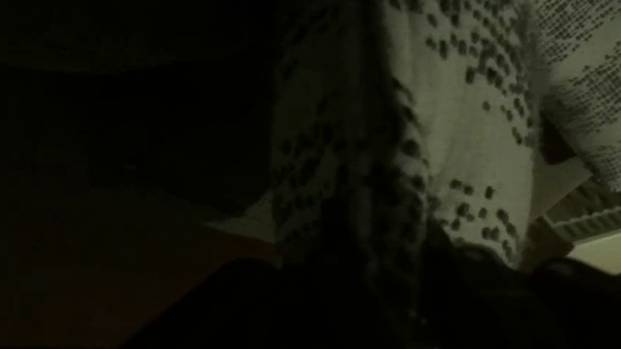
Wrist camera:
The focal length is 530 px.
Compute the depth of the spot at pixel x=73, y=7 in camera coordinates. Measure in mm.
Roughly 276 millimeters.
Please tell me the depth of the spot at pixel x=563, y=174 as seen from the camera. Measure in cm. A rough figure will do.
Around 98 centimeters.
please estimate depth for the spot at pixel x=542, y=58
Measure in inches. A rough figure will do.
It's roughly 31 inches from the lens.
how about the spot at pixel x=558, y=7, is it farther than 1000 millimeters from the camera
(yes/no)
No.
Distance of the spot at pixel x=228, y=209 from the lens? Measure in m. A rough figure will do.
I'd say 0.40 meters.
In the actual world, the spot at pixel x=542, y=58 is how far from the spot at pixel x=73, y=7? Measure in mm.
~685 millimeters
